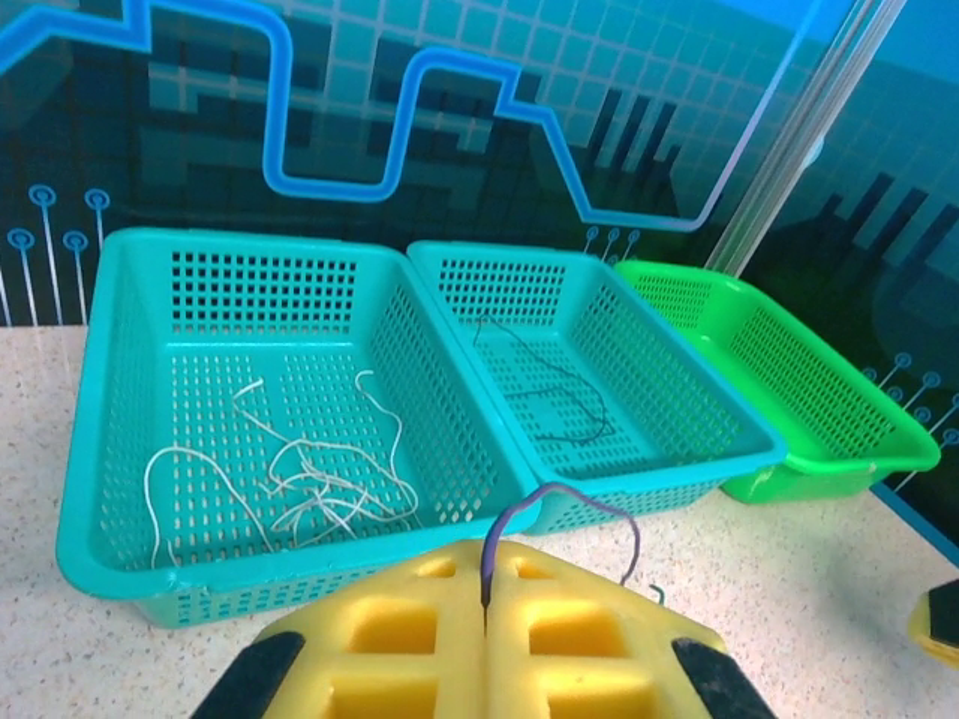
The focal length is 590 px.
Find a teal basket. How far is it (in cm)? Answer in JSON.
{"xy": [201, 313], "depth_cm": 54.0}
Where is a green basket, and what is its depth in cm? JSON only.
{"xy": [847, 433], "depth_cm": 69.1}
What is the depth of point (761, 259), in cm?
85.1
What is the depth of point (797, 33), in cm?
68.8
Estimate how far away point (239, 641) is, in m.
0.354
